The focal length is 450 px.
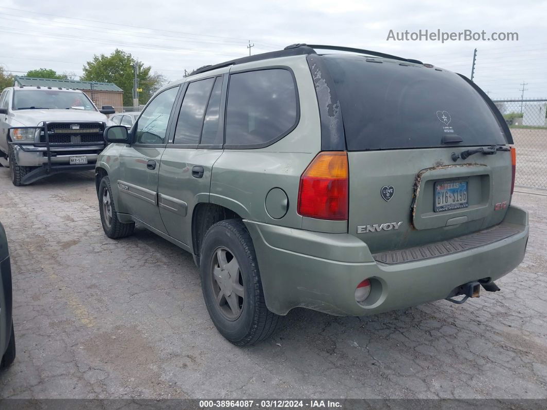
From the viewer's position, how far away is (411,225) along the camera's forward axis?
2.63 meters

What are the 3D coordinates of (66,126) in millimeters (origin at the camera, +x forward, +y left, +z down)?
(9399, 4296, -1641)

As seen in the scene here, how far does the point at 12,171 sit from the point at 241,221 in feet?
28.8

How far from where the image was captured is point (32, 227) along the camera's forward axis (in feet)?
20.5

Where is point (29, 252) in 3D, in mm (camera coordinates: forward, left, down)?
(5086, 2743, 540)

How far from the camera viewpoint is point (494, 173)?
3029 mm

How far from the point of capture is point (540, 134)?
928 inches

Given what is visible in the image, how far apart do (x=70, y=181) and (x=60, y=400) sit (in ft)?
29.2

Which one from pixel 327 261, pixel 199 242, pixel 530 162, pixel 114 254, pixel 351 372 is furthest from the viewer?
pixel 530 162

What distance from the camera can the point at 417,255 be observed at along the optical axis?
2.62 meters

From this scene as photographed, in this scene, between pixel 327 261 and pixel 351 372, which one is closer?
pixel 327 261

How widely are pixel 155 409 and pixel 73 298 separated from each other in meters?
1.79

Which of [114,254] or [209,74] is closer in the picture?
[209,74]

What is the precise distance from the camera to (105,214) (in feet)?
18.5

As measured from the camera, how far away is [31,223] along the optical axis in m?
6.46

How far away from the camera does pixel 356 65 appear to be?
8.99 feet

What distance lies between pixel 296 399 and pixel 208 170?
5.29 feet

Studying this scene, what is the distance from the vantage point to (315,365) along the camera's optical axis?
113 inches

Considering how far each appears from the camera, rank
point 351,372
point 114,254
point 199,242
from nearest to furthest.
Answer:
point 351,372
point 199,242
point 114,254

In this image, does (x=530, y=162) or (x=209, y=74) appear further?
(x=530, y=162)

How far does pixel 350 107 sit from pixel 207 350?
5.99 ft

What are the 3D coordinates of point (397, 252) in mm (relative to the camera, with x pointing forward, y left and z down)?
(2609, -716, 277)

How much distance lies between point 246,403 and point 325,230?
1054 millimetres
